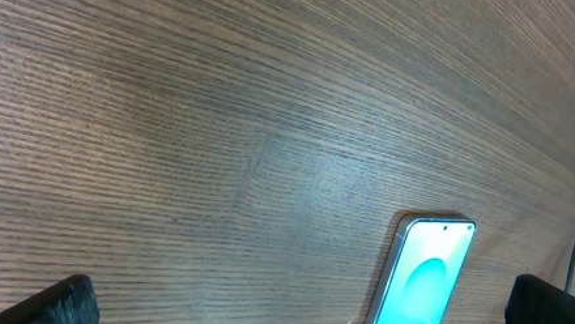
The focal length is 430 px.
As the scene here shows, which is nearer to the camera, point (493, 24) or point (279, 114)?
point (279, 114)

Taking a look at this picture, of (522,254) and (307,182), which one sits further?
(522,254)

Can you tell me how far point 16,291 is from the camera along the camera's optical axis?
14.5 cm

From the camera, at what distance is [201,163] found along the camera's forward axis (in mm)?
165

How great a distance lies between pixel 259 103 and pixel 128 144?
0.05m

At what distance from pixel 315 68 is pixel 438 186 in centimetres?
12.0

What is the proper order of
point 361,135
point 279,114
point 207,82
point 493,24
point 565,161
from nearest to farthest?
1. point 207,82
2. point 279,114
3. point 361,135
4. point 493,24
5. point 565,161

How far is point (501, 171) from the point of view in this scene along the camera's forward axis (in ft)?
0.93

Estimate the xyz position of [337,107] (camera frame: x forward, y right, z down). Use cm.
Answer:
(19.1, 2.3, -2.5)

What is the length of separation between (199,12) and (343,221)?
123 mm

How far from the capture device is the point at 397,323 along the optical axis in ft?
0.85

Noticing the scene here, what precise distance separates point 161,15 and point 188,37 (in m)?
0.01

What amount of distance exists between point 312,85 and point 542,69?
187 millimetres

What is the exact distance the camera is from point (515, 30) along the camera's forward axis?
0.799ft

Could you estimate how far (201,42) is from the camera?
0.15m

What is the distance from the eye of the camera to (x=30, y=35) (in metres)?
0.12

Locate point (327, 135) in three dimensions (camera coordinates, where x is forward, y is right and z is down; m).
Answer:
(0.193, 0.018, -0.012)

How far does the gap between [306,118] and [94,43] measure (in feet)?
0.29

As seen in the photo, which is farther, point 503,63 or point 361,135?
point 503,63

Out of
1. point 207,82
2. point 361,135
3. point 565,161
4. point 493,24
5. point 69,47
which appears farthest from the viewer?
point 565,161

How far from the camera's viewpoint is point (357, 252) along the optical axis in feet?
0.76

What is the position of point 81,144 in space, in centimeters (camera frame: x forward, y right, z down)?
(14.0, -6.7, -0.6)

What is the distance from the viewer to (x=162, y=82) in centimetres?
14.7
